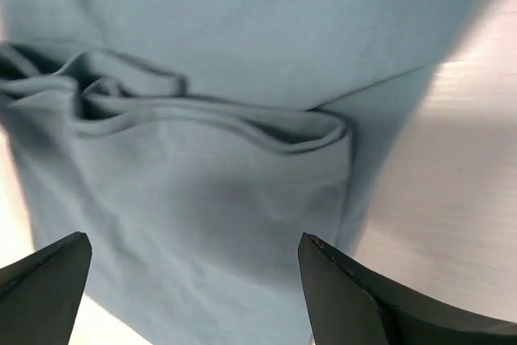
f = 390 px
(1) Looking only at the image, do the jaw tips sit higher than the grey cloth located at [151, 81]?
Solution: No
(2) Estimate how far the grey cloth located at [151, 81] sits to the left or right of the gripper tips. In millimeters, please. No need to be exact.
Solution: Left by 27 millimetres
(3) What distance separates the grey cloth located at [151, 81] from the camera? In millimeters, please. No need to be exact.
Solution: 214 millimetres
